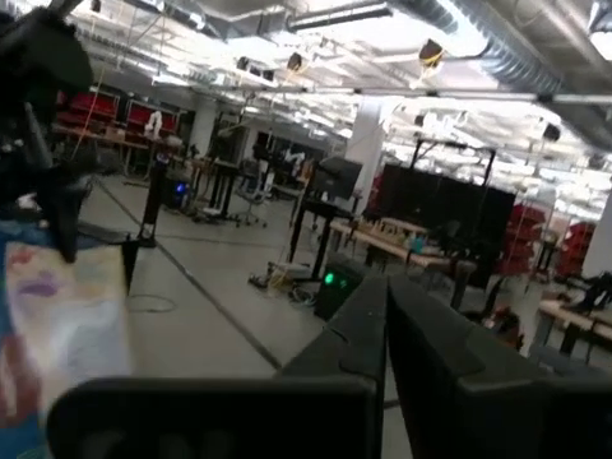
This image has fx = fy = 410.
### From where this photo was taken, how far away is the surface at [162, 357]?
I'd say 8.9 ft.

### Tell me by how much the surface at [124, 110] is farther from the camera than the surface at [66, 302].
That's about 16.8 ft.

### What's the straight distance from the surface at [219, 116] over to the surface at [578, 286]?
Straight line: 15.4 ft.

